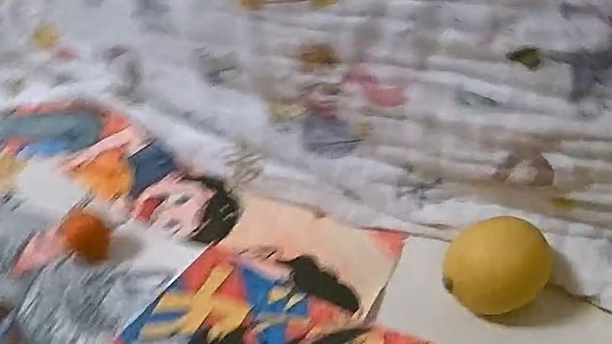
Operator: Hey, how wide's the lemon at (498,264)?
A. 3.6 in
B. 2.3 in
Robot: B
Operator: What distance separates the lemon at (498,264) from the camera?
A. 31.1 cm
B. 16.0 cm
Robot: A
